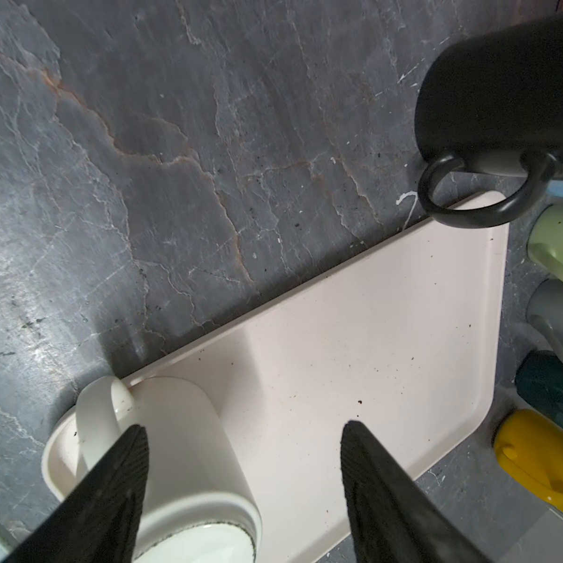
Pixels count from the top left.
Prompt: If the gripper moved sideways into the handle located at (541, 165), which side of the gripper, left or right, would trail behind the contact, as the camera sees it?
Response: Left

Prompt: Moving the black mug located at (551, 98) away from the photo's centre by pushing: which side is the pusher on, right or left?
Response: Left

